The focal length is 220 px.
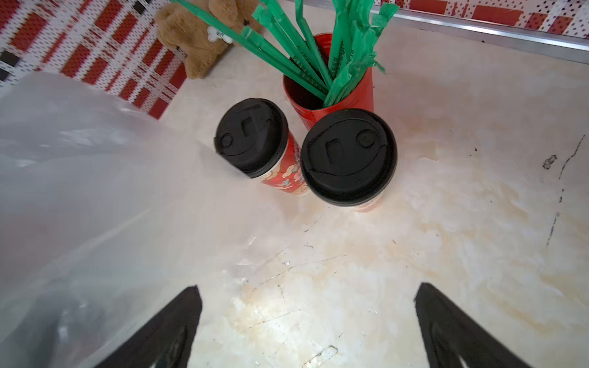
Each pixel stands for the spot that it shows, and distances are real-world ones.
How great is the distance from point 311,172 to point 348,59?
15.0 cm

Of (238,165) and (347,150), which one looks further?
(238,165)

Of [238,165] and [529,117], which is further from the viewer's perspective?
[529,117]

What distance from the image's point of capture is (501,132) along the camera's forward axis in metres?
0.305

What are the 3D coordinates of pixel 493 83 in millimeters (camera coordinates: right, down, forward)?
(306, -143, 324)

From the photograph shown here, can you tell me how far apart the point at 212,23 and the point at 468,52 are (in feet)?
1.296

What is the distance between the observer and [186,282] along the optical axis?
0.218 meters

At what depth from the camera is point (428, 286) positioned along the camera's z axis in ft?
0.303

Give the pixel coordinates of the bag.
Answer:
[116, 198]

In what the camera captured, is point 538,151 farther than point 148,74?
No

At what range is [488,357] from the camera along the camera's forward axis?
2.40 inches

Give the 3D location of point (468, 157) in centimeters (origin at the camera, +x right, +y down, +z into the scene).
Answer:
(25.4, -3.6, 31.4)

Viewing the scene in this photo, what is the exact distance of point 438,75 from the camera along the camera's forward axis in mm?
357

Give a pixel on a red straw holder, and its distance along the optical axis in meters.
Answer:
(359, 98), 0.252 meters

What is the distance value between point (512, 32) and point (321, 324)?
53.0cm

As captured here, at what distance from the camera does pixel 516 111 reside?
0.999 feet

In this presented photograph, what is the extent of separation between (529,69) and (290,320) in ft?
1.657

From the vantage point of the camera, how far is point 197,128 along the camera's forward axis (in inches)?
21.00

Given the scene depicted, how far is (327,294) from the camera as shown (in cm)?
34.1
